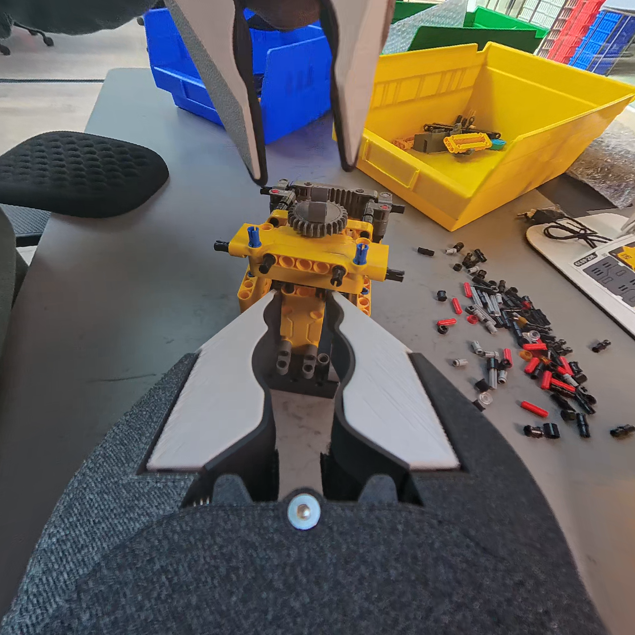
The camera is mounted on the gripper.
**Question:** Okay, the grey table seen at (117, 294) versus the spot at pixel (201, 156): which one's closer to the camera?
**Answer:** grey table seen at (117, 294)

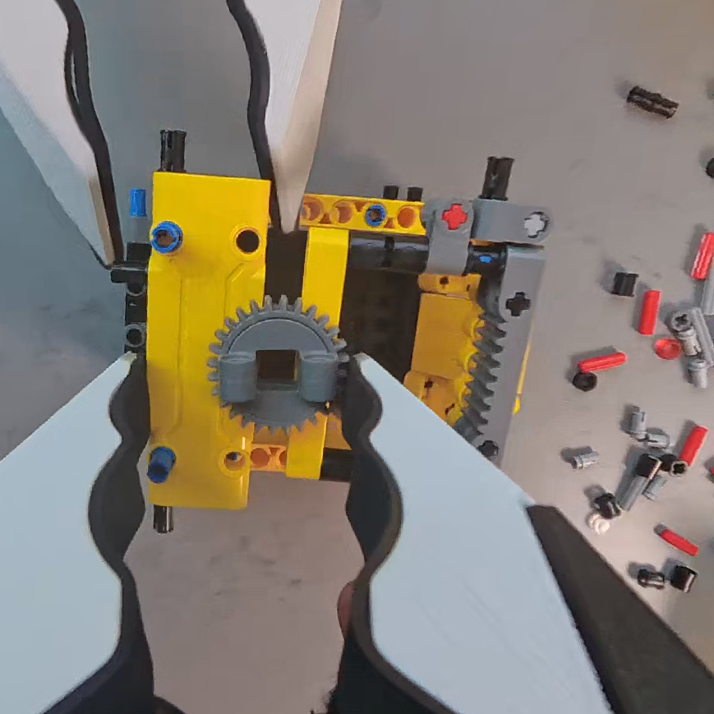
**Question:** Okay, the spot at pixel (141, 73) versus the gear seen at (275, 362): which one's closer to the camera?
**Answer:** gear seen at (275, 362)

